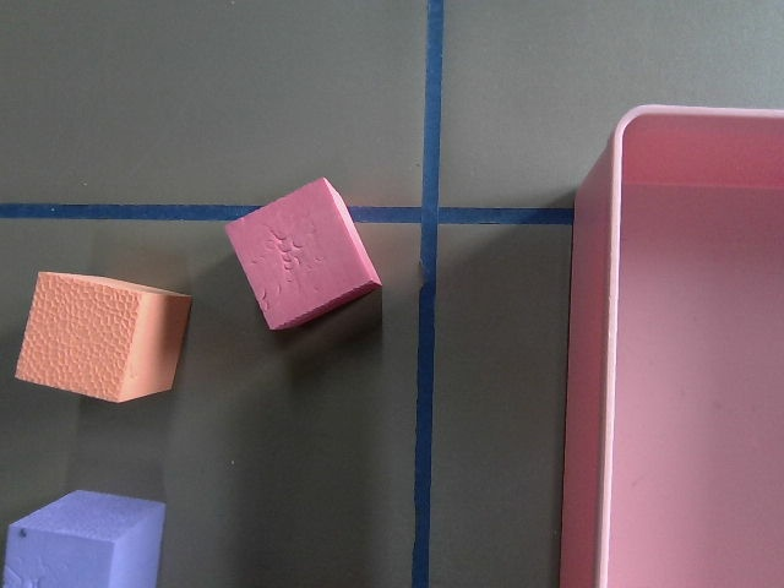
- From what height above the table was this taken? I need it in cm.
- 35.2 cm
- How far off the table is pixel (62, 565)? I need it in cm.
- 5.9 cm
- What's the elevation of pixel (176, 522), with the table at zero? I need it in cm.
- 0.0 cm
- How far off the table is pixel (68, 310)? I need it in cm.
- 6.1 cm
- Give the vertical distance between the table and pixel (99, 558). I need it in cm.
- 5.8 cm
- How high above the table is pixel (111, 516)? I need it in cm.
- 2.9 cm
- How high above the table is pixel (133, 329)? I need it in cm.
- 6.1 cm
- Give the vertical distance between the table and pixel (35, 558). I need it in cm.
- 5.9 cm
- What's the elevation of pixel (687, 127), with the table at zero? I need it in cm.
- 8.8 cm
